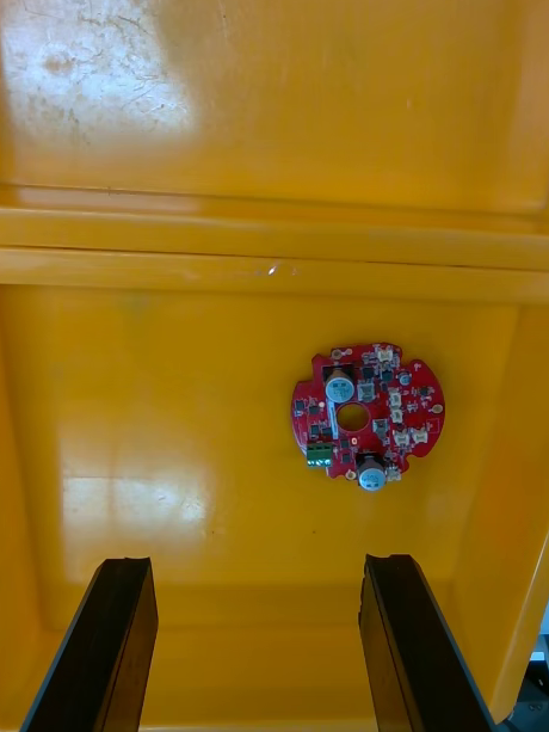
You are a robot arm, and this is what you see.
**The board at (365,417) or point (245,238): which one is farther away from the camera?**
the board at (365,417)

**Estimate the distance that separates the board at (365,417) and point (258,189).**
5.8 inches

**need distance point (488,284) to point (245,238)**
4.2 inches

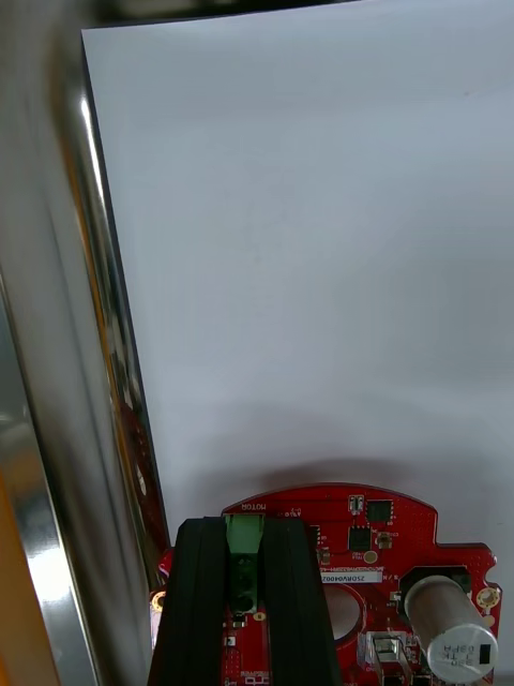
**Estimate the distance that separates point (405,206) and the board at (376,536).**
3.4 inches

**need distance point (223,356) to point (401,506)**
2.4 inches

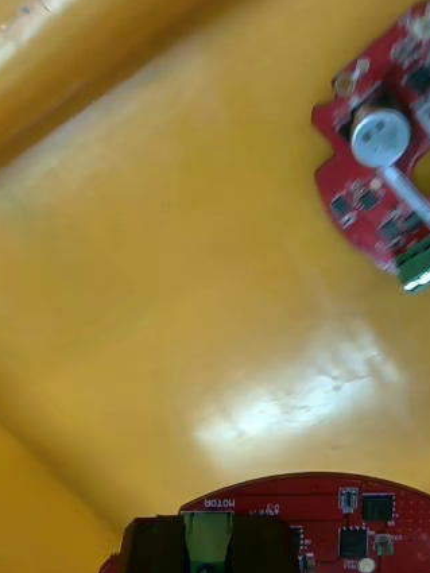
**Estimate the distance that separates point (70,344) and point (418,286).**
5.2 inches

**need distance point (161,282) to point (219,456)**
3.5 inches

